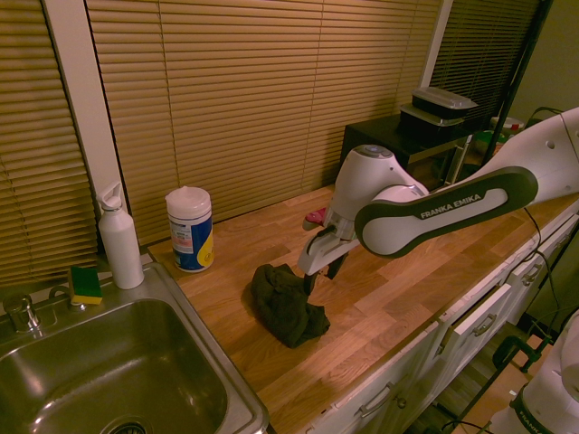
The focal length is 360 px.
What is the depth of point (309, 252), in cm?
68.7
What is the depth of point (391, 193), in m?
0.601
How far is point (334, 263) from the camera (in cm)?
84.1
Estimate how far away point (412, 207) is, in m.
0.534
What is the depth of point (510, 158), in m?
0.486
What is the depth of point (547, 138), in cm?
47.3
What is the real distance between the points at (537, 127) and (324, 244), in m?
0.375
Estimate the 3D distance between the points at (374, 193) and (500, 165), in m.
0.208
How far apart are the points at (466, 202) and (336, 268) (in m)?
0.395
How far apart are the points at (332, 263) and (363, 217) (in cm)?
28.9
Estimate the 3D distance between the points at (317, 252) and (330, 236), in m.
0.048
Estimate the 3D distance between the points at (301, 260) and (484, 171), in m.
0.353
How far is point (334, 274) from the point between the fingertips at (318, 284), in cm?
4.5
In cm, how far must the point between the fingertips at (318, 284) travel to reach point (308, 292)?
4.9
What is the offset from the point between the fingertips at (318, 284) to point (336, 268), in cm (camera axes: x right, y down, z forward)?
4.0, -3.5, 0.4
